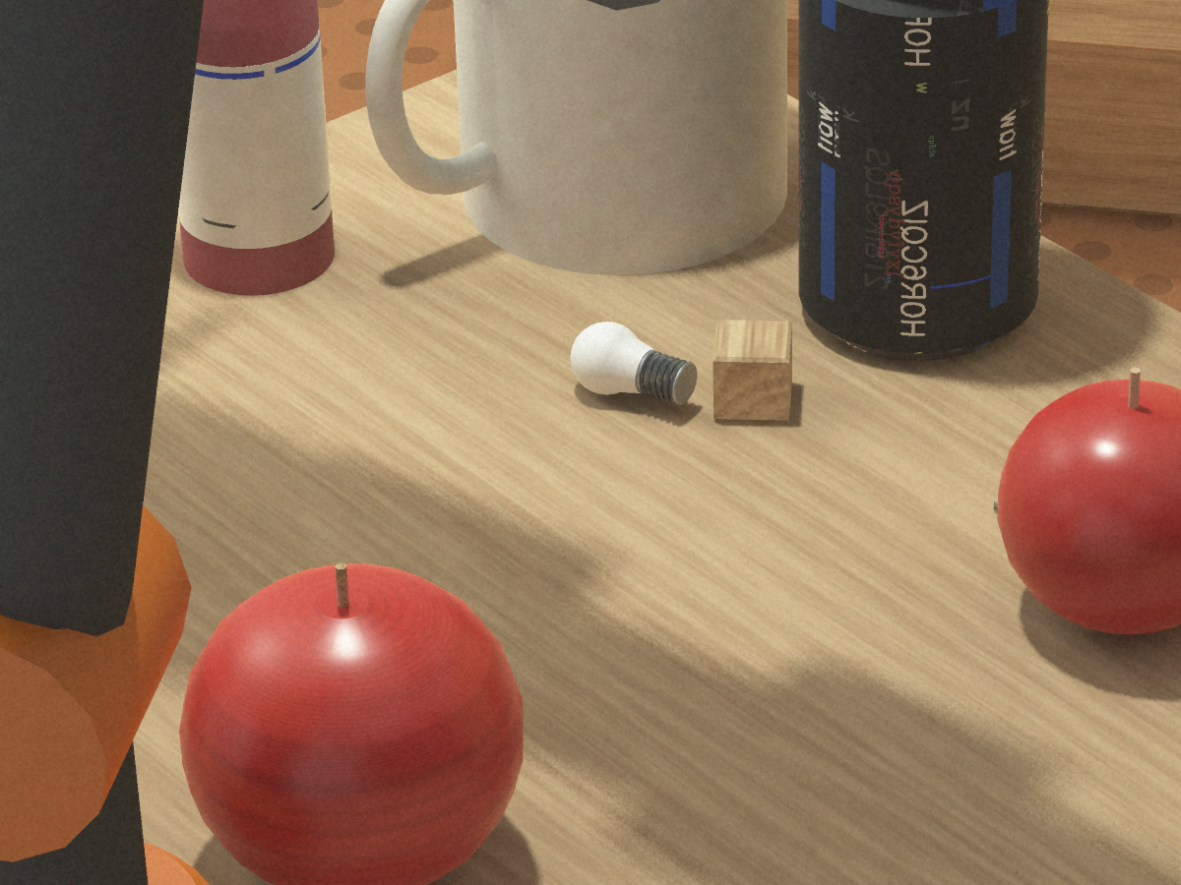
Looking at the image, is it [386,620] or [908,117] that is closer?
[386,620]

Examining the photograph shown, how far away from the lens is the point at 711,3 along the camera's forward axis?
117.4 cm

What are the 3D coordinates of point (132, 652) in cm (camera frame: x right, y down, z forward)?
(-9.2, 4.2, 88.2)

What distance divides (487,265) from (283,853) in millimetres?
296

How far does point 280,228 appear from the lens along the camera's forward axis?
3.934 feet

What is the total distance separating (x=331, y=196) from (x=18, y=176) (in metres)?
0.416

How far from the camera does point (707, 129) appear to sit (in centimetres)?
119.4

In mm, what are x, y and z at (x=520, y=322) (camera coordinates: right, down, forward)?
(-19, -33, 1194)

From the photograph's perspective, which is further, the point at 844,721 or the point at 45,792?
the point at 844,721

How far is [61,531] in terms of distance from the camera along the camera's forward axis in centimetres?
85.0

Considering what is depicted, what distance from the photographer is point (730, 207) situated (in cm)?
121.3

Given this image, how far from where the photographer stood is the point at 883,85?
1122 mm

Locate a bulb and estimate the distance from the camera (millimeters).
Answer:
[629, 365], 1150 millimeters

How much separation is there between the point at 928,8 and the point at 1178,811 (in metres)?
0.223

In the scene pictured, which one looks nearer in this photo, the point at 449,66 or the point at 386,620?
the point at 386,620

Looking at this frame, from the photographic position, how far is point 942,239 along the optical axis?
114.5cm

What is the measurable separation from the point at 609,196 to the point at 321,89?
0.083 metres

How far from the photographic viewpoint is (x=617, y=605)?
1.085 metres
